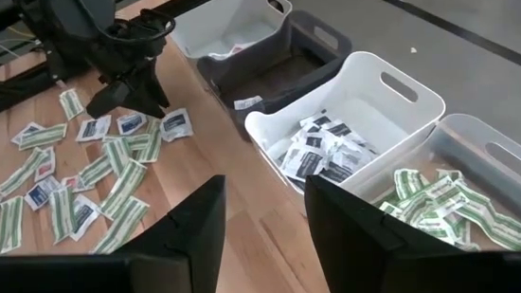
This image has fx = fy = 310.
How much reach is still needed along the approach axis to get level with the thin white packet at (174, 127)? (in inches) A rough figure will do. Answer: Around 14 in forward.
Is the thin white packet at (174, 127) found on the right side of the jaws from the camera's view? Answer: No
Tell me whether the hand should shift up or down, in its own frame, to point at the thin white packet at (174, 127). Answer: Shift down.
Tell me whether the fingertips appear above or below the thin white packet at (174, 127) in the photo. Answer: The fingertips appear below the thin white packet at (174, 127) in the photo.
